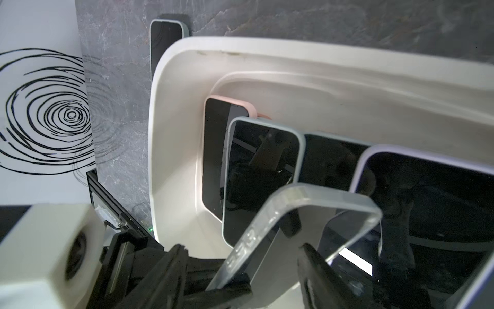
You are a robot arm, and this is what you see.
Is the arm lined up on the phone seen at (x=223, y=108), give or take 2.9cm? no
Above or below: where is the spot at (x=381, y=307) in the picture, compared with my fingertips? below
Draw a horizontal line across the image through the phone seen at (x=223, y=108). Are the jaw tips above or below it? below
